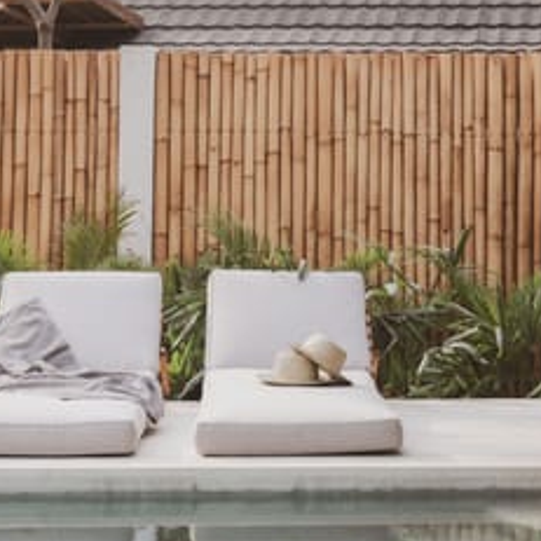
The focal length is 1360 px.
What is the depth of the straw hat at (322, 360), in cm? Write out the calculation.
Endpoints: (307, 337), (343, 381)
Actual size ≈ 24.9 cm
Size in the image = √((343 − 307)² + (381 − 337)²) = 57 px
Depth = focal length × actual size / size in the image = 1360 × 24.9 / 57 = 594.1 cm
